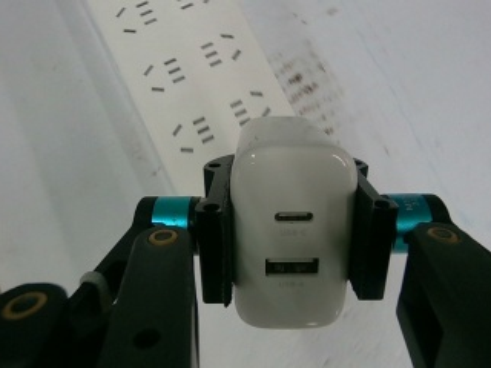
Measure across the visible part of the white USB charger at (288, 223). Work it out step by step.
Actual size ≈ 3.2 cm
Opposite edges: (235, 223), (352, 223)
Apparent size = 352 - 235 = 117 px
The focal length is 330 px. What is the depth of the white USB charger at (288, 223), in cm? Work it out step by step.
Distance from the camera = focal length × actual size / apparent size = 330 × 3.2 / 117 = 9.0 cm
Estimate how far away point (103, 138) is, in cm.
22.7
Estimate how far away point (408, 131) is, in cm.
24.5
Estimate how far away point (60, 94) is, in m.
0.227
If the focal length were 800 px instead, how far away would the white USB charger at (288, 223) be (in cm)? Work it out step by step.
Distance from the camera = focal length × actual size / apparent size = 800 × 3.2 / 117 = 21.9 cm
